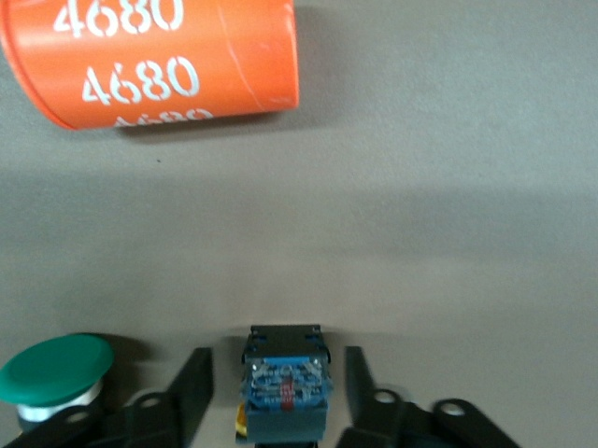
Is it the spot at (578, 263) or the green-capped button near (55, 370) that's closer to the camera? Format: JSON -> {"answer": "green-capped button near (55, 370)"}
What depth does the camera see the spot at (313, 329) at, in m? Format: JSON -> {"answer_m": 0.163}
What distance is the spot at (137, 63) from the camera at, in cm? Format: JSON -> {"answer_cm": 10.3}
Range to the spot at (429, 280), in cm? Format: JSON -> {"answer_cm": 16.5}
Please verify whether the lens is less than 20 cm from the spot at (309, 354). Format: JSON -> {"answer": true}
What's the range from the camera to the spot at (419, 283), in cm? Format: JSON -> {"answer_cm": 16.5}
